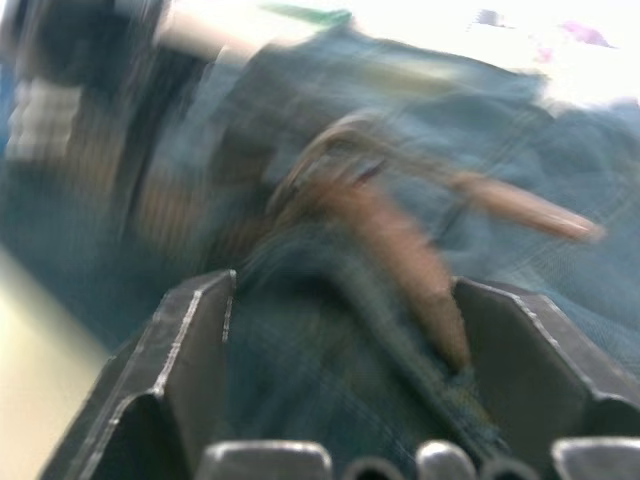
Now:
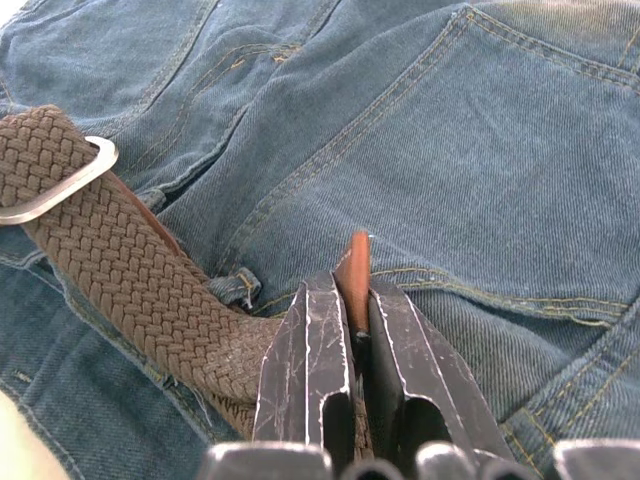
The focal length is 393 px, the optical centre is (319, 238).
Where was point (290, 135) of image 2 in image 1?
[477, 240]
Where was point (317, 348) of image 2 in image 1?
on the gripper
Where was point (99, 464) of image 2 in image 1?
out of view
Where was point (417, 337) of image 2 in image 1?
on the gripper
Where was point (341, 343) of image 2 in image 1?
on the gripper
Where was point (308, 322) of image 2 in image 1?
on the gripper
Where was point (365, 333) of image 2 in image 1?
on the gripper
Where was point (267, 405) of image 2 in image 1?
on the gripper
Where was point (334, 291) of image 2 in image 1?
on the gripper
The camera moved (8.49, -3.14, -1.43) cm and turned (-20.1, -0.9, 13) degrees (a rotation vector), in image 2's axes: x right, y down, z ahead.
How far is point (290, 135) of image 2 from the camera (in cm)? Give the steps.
Match in image 1: (477, 240)
Lens distortion: small
Without the rotation = (477, 240) rotated by (20.1, 0.9, -13) degrees = (477, 56)
Disparity in x = 477 - 290 = 187 px
Pixels from centre = 477 - 319 = 158 px
Depth = (focal length * move right - pixels from centre * move ahead) / disparity = (393 * 8.49 - 158 * (-1.43)) / 187 = (3336.57 - (-225.94)) / 187 = 3562.51 / 187 = 19.1 cm
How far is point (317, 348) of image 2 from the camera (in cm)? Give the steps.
Match in image 1: it moves with the camera, so can't triangulate
Depth ~ 6.6 cm
